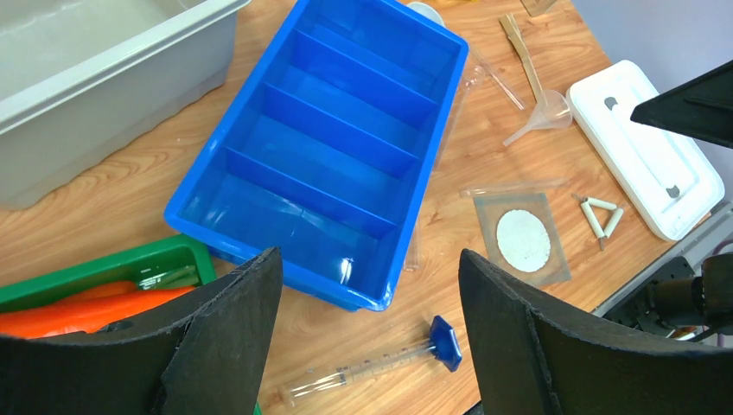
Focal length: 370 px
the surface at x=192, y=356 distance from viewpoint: 7.3 centimeters.
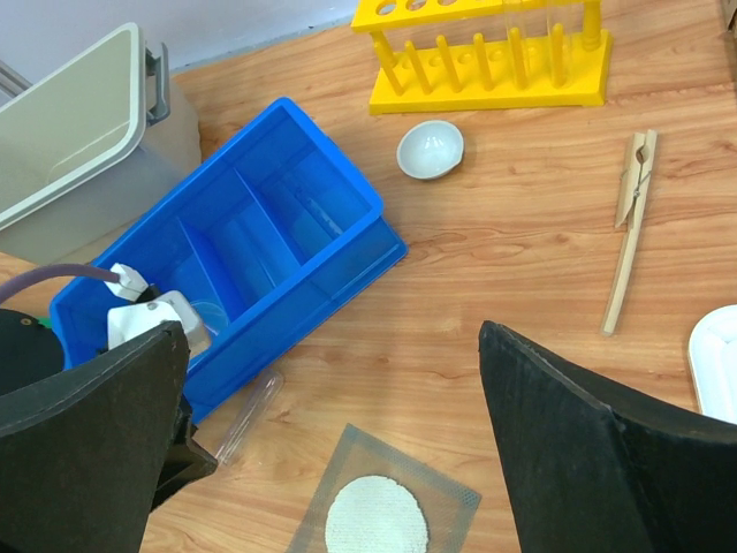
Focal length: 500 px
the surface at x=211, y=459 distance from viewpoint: 39.1 centimeters.
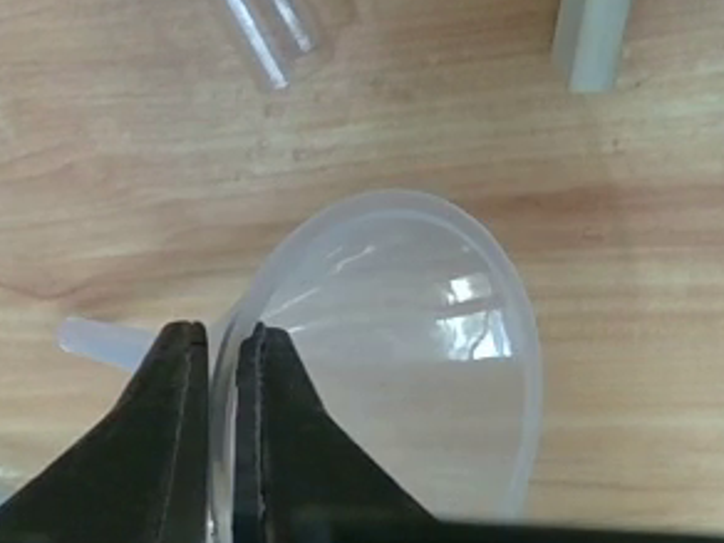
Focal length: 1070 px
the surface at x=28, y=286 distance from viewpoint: 22.7 centimeters.
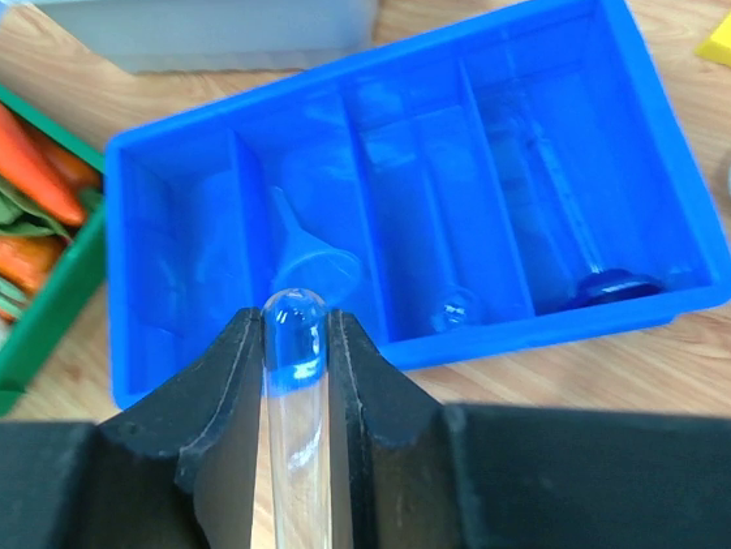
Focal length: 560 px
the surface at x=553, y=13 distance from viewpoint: 34.7 centimeters.
